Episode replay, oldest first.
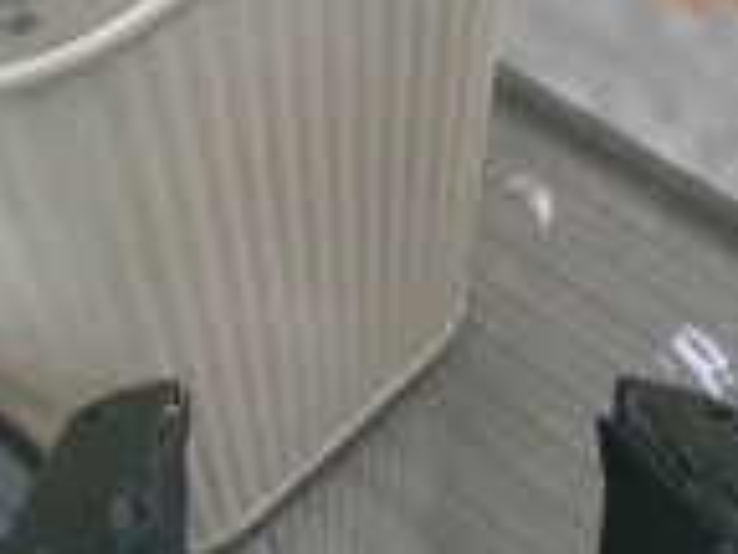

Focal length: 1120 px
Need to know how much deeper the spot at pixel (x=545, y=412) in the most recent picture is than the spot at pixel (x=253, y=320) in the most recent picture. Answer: 2.4 inches
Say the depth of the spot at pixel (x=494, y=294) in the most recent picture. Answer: 8.9 inches
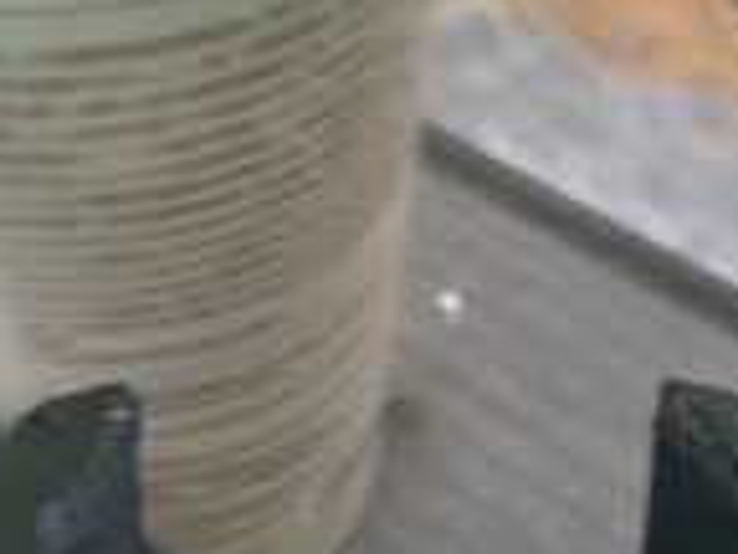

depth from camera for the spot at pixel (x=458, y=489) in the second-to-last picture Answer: 7.9 inches
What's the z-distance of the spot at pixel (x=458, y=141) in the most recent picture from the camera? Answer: 10.8 inches
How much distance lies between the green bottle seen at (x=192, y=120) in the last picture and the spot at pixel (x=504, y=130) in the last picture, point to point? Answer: 6.8 inches
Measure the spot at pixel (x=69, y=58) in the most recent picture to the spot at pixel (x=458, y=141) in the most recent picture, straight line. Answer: 7.4 inches
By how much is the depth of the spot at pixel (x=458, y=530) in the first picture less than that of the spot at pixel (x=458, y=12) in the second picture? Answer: 2.2 inches
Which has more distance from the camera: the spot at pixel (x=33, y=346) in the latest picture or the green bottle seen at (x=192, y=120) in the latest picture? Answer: The spot at pixel (x=33, y=346) in the latest picture
